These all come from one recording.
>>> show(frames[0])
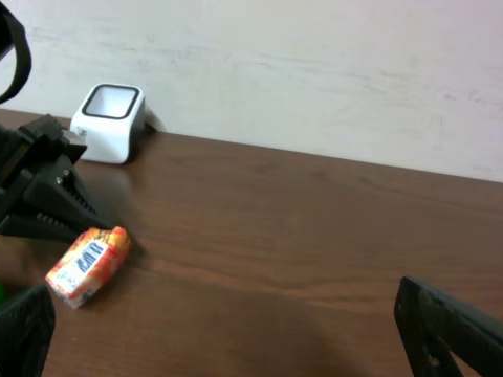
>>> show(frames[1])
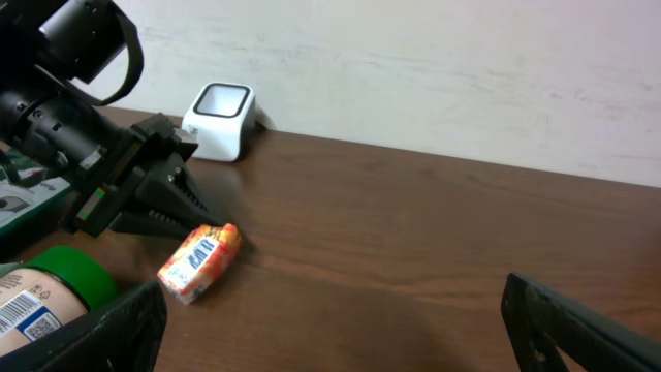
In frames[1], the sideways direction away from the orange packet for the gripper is right.
